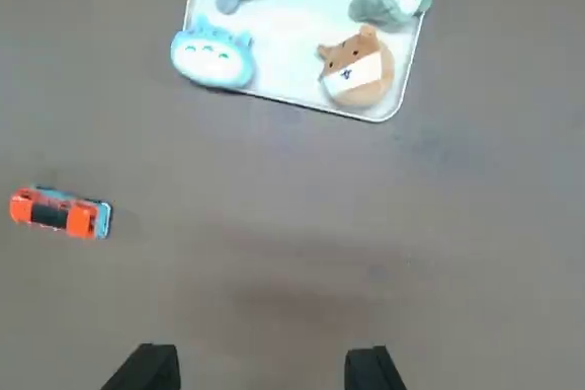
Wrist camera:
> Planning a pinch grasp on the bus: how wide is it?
5.5 centimeters
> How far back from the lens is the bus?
52.1 centimeters
